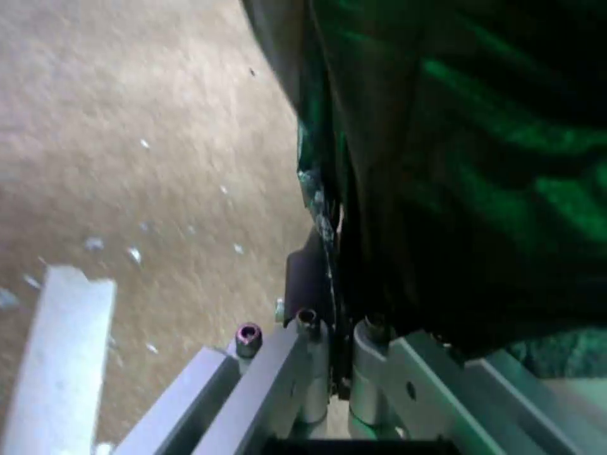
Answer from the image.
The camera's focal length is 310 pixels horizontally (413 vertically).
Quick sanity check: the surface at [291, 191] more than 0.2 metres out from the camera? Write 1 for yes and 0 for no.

1

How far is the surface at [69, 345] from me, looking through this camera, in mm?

Along the camera's viewing axis, the surface at [69, 345] is 256 millimetres out.

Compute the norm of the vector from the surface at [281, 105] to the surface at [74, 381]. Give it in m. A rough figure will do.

Between the surface at [281, 105] and the surface at [74, 381], the distance is 0.34 metres.

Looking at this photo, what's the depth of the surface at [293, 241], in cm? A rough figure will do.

The estimated depth of the surface at [293, 241] from the camera is 36 centimetres.

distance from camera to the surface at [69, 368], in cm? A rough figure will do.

Along the camera's viewing axis, the surface at [69, 368] is 25 centimetres out.

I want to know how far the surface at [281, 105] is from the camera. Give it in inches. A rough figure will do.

Measured from the camera, the surface at [281, 105] is 18 inches away.

